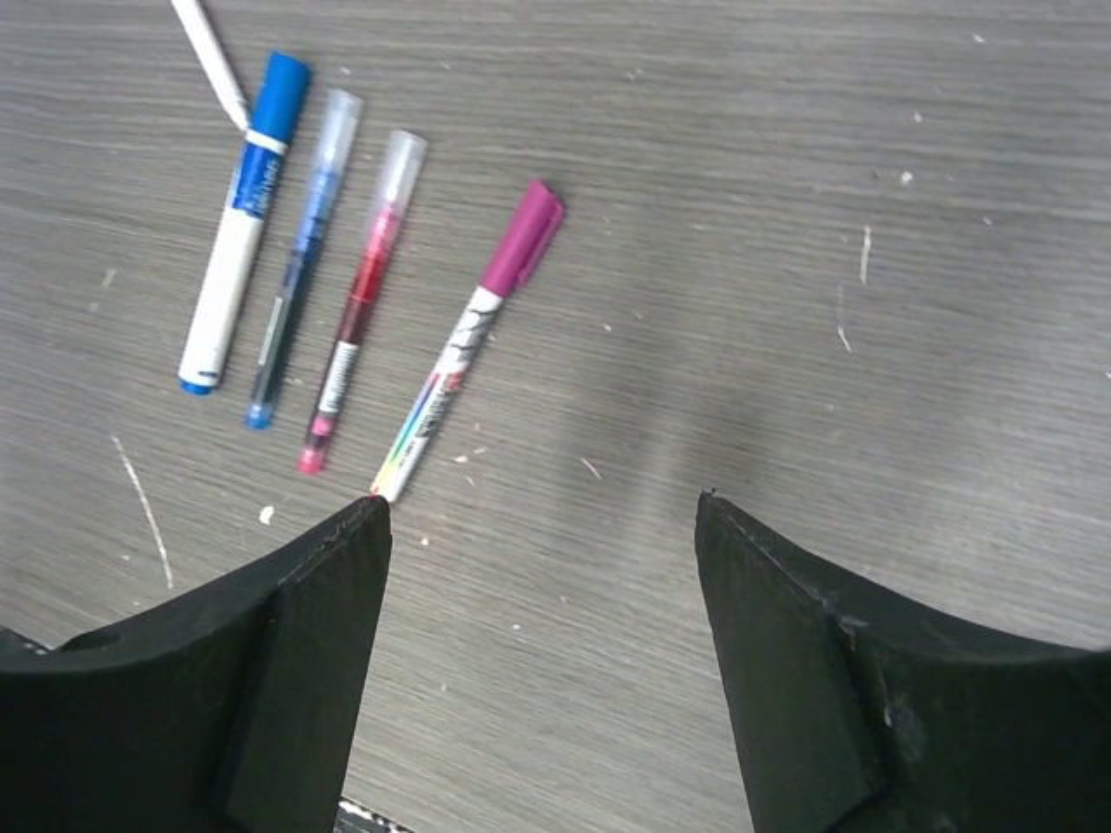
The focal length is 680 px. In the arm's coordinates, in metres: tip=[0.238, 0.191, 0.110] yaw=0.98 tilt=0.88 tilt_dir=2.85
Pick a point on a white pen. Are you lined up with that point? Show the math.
White pen: at (202, 35)
Spot straight below the gripper: (634, 462)
Gap right in the image ≈ -0.179 m
Gap up in the image ≈ 0.172 m
Image right, in the arm's axes = (cos(yaw), sin(yaw)) = (cos(0.98), sin(0.98)) = (0.557, 0.830)
Image up, in the arm's axes = (-sin(yaw), cos(yaw)) = (-0.830, 0.557)
Move = gap right * image right + gap up * image up = -0.179 * (0.557, 0.830) + 0.172 * (-0.830, 0.557) = (-0.242, -0.053) m
Goal = tip + move = (0.238, 0.191) + (-0.242, -0.053) = (-0.004, 0.138) m
Distance to move = sqrt((-0.242)^2 + (-0.053)^2) = 0.248 m
Lined up (within 0.02 m)? 0.248 >= 0.02, so no
